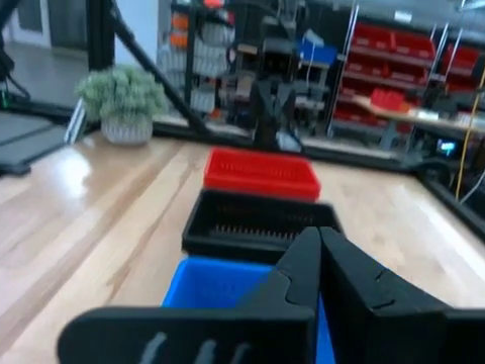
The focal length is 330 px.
### The plant sits toward which compass direction, west or east, if this photo was taken with the camera level and looking north?
Options: west | east
west

### Once the photo is flipped top to bottom, which side of the frame holds the plant, right or left?
Options: left | right
left

